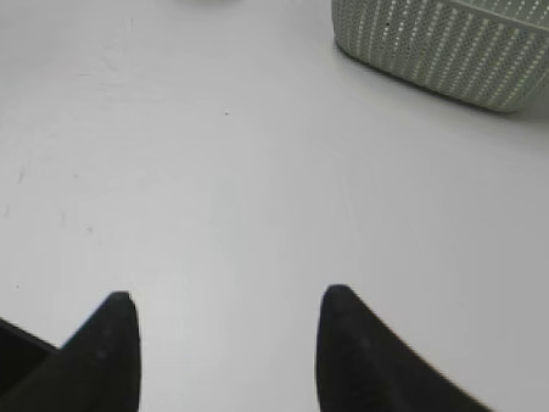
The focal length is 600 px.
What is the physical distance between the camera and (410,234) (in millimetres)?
415

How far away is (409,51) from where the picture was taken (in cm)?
47.8

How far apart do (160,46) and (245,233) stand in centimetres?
20.2

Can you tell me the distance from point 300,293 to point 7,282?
0.184 meters

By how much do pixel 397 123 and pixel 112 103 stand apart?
225mm

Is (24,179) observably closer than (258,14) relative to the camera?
Yes

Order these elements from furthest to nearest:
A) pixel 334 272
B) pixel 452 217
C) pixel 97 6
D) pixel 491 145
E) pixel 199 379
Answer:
pixel 97 6
pixel 491 145
pixel 452 217
pixel 334 272
pixel 199 379

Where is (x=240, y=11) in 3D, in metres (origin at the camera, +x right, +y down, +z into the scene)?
(-0.031, -0.177, 0.546)

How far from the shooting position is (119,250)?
0.387 m

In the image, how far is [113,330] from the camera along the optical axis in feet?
0.318

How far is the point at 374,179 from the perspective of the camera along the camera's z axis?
44.2 cm

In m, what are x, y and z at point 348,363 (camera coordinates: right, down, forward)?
(0.012, 0.026, 0.098)

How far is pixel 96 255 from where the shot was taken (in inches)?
15.08

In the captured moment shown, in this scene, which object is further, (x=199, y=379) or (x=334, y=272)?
(x=334, y=272)

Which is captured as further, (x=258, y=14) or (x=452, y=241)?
(x=258, y=14)

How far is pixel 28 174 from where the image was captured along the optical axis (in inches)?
16.37

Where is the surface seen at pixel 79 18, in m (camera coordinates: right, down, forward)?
(-0.171, -0.164, 0.520)

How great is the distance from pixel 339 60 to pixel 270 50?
5.9 cm

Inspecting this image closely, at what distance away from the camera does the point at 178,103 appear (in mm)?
471

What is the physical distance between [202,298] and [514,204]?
0.233 m

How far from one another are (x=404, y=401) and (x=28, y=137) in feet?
1.361

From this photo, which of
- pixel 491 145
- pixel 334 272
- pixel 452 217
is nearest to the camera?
pixel 334 272

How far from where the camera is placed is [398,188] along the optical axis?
44.0 cm
